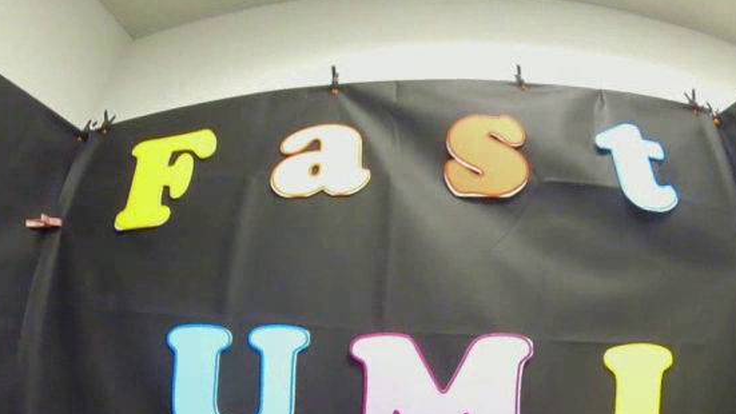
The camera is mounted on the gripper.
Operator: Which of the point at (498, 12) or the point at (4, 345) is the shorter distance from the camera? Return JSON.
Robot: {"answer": "point at (4, 345)"}
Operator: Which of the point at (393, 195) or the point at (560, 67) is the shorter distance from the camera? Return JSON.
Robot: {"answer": "point at (393, 195)"}
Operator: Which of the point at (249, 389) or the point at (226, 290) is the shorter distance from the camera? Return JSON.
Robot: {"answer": "point at (249, 389)"}
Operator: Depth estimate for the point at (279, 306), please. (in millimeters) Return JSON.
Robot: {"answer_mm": 842}
